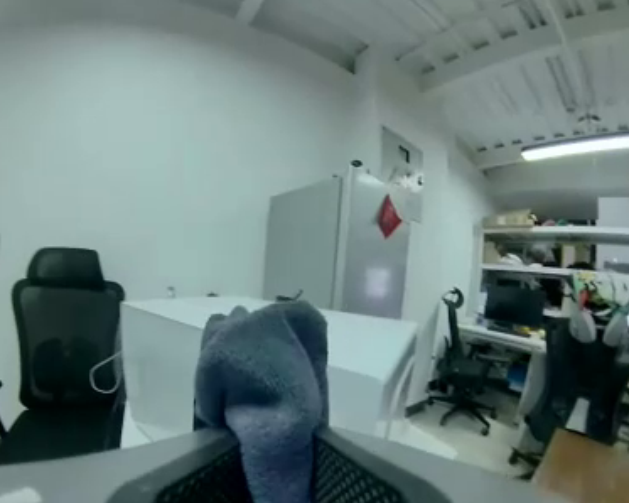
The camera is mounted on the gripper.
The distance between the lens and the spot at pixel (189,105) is 124.2cm.
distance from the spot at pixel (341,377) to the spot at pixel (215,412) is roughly 12.6cm
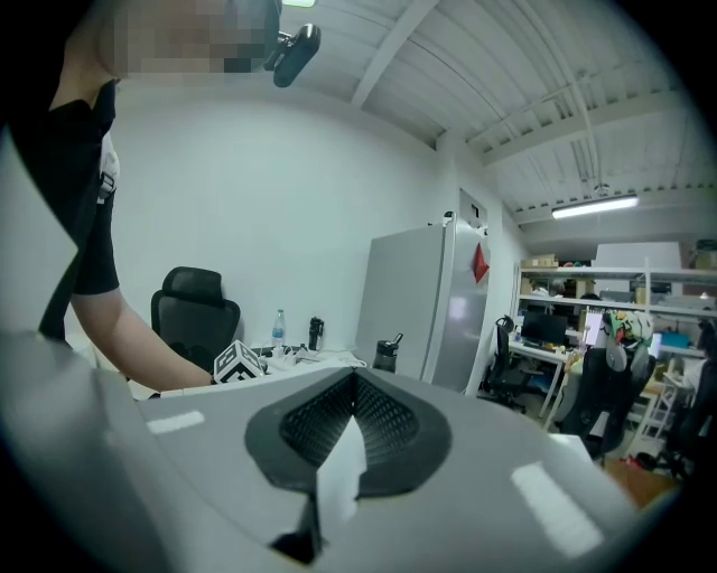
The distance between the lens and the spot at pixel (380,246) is 96.3cm.
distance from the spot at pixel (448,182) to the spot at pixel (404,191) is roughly 44.6cm
